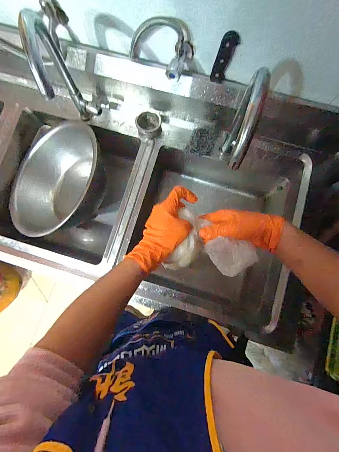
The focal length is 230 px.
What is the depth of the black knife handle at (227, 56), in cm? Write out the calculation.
Endpoints: (235, 30), (213, 82)
Actual size ~ 12.8 cm
Apparent size = sqrt((235 - 213)**2 + (82 - 30)**2) = 56 px
Depth = focal length * actual size / apparent size = 230 * 12.8 / 56 = 52.6 cm
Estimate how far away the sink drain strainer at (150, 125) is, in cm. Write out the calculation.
Endpoints: (148, 111), (148, 140)
Actual size ~ 8.6 cm
Apparent size = 140 - 111 = 29 px
Depth = focal length * actual size / apparent size = 230 * 8.6 / 29 = 68.2 cm
